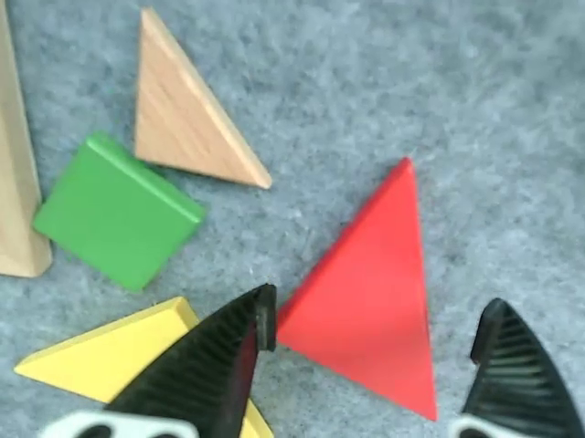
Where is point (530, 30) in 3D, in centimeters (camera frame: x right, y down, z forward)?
(5.2, -4.3, 9.4)

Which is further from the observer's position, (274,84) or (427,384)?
(427,384)

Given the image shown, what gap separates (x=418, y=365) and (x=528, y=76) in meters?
0.09

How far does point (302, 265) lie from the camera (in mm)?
126

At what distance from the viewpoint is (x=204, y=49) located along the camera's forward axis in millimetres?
99

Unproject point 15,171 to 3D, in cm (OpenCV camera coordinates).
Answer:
(-7.5, -1.3, 10.7)

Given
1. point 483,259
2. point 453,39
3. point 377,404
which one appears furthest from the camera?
point 377,404

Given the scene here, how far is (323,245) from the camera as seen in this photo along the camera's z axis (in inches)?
4.83

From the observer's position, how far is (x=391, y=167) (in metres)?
0.11

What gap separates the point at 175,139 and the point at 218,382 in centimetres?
5.7

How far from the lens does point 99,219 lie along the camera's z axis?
0.11 meters

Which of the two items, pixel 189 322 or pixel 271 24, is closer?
pixel 271 24

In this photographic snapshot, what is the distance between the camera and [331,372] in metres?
0.15

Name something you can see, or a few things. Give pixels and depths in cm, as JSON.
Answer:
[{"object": "red triangle", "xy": [366, 300], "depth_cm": 12.3}, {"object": "yellow triangle", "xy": [110, 359], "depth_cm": 13.7}]

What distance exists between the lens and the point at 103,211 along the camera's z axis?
0.365 feet

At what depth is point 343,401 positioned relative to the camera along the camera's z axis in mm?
153

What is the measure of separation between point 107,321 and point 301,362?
0.222 ft

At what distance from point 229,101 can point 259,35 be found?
17mm
